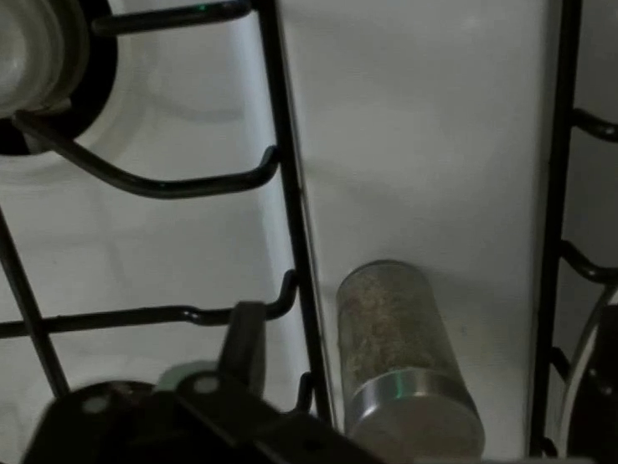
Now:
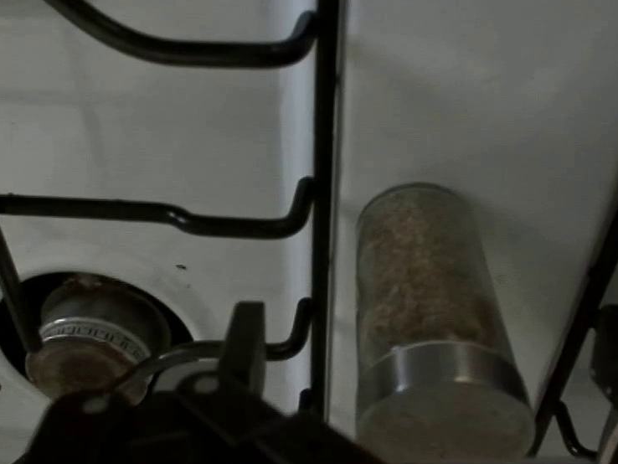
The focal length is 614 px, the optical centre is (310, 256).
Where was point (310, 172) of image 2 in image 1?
[292, 266]
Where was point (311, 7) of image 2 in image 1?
[273, 143]
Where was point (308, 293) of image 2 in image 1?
[308, 368]
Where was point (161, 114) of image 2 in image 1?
[169, 238]
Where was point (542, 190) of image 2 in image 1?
[477, 252]
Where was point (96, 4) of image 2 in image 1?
[115, 164]
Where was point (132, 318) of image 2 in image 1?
hidden
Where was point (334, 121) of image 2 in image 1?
[304, 223]
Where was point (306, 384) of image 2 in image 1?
hidden
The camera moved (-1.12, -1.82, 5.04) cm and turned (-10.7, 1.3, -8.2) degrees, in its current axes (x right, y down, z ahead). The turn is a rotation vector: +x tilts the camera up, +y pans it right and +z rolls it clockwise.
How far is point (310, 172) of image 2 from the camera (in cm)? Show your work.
Same point in image 1: (292, 266)
Lens distortion: small
Without the rotation = (292, 266) rotated by (10.7, -1.3, 8.2) degrees = (285, 147)
Parallax in x = 285 - 310 = -25 px
Pixels from centre = 285 - 310 = -25 px
Depth = (focal length × move right - pixels from centre × move ahead) / parallax = (614 × (-1.12) - (-25) × 5.04) / (-25) = (-687.68 - (-126)) / (-25) = -561.68 / (-25) = 22.5 cm
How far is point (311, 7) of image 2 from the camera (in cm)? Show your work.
Same point in image 1: (273, 143)
Lens distortion: small
Without the rotation = (273, 143) rotated by (10.7, -1.3, 8.2) degrees = (283, 13)
Parallax in x = 283 - 311 = -28 px
Pixels from centre = 283 - 310 = -27 px
Depth = (focal length × move right - pixels from centre × move ahead) / parallax = (614 × (-1.12) - (-27) × 5.04) / (-28) = (-687.68 - (-136.08)) / (-28) = -551.6 / (-28) = 19.7 cm
